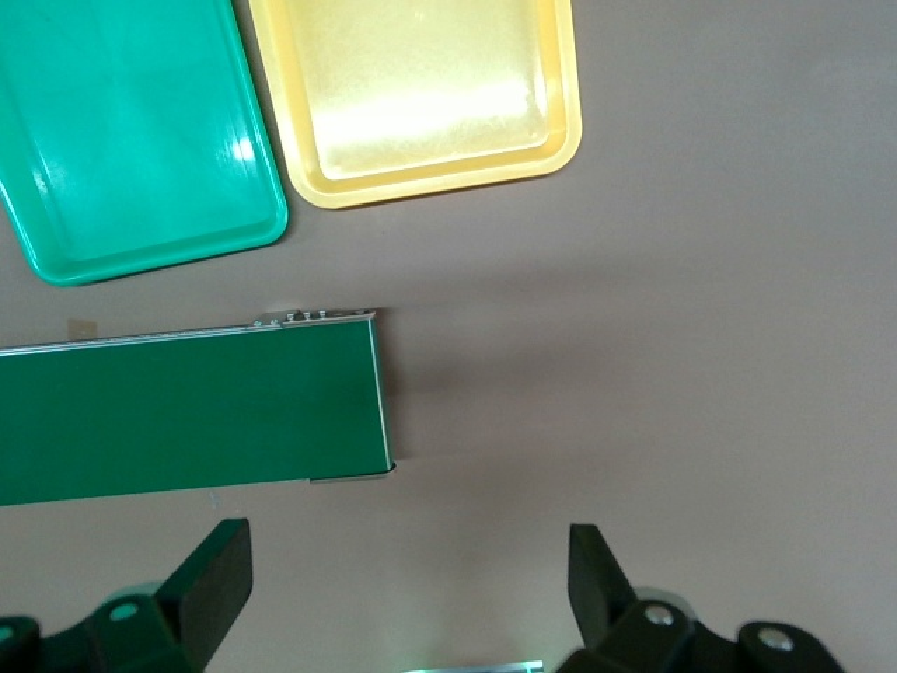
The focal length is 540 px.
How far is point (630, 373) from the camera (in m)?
0.568
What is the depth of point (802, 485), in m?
0.606
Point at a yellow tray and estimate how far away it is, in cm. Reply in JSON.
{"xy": [402, 97], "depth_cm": 49.3}
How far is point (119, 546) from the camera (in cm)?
61.9
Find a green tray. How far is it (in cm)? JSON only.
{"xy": [138, 164], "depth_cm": 50.7}
